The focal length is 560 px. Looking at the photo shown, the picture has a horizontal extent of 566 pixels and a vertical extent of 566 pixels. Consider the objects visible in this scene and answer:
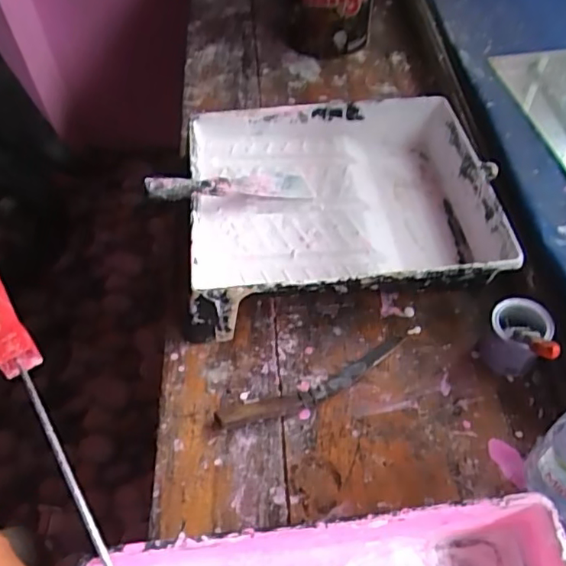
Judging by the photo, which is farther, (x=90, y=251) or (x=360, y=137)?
(x=90, y=251)

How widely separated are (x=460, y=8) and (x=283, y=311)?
0.75m

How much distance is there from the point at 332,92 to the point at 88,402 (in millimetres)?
984

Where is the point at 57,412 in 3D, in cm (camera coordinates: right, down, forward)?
(-56.3, 32.4, 141.7)

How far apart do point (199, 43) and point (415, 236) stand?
61.4 centimetres

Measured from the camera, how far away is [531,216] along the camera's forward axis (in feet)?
2.02

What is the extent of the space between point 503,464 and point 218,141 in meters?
0.52

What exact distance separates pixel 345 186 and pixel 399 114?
0.513ft

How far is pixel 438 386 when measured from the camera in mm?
569

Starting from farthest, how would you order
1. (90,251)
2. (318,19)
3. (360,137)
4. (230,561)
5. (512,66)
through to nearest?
(90,251)
(512,66)
(318,19)
(360,137)
(230,561)

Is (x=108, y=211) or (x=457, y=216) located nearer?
(x=457, y=216)

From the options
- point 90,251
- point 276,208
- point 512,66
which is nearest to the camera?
point 276,208

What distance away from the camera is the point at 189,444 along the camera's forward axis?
0.54 metres

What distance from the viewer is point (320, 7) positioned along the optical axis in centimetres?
92.3

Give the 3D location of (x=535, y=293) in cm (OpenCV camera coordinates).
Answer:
(26.6, 1.1, 58.6)

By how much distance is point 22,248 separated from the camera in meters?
1.57

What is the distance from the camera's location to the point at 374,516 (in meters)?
0.42

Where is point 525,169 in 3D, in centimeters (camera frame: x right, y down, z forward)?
(29.7, -13.9, 67.6)

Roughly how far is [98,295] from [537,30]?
129.8 centimetres

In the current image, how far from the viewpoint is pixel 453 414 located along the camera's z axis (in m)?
0.55

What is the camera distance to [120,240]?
5.689 ft

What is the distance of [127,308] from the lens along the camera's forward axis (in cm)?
162.4

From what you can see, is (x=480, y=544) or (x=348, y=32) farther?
(x=348, y=32)
